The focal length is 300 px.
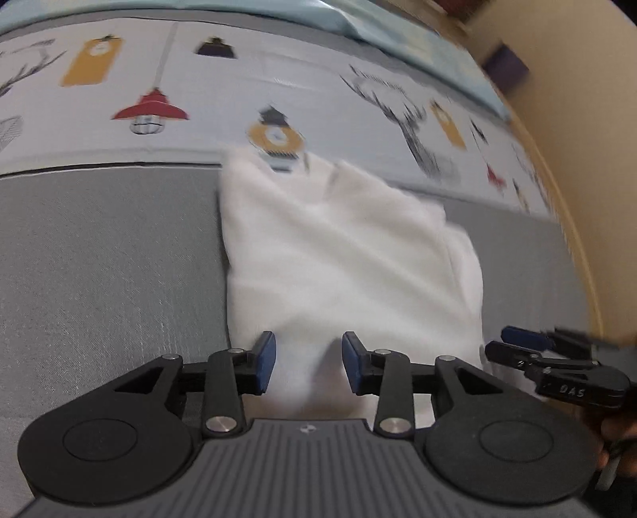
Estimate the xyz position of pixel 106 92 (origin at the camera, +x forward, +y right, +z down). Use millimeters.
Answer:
(220, -219, -188)

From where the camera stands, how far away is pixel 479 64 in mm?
1030

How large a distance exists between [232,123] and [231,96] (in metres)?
0.05

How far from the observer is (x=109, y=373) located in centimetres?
15.2

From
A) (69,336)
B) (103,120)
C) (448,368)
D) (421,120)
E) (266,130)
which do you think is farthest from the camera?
(421,120)

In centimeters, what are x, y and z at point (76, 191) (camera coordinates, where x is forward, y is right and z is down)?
(18.0, -19.1, -6.2)

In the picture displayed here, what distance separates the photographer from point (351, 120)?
360mm

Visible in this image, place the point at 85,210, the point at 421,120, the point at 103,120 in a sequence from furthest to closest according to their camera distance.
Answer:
the point at 421,120 > the point at 103,120 > the point at 85,210

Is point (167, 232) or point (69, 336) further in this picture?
point (167, 232)

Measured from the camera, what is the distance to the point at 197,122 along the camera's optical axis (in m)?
0.25

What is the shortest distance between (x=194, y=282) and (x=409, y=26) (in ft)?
3.20

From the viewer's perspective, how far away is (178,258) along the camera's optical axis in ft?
0.66

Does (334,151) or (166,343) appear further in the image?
(334,151)

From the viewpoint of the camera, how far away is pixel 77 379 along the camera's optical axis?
14.0cm

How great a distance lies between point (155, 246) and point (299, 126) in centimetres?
21.1

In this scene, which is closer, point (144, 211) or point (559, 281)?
point (144, 211)

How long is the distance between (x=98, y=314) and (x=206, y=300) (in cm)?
8.0

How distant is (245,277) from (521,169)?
856mm

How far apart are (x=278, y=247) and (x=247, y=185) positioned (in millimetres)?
50

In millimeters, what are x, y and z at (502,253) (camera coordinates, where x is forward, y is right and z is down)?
(413, 314, -23)

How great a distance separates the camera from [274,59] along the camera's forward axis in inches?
13.85

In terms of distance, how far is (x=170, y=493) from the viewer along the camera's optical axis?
0.04 m

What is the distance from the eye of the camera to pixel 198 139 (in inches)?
9.71
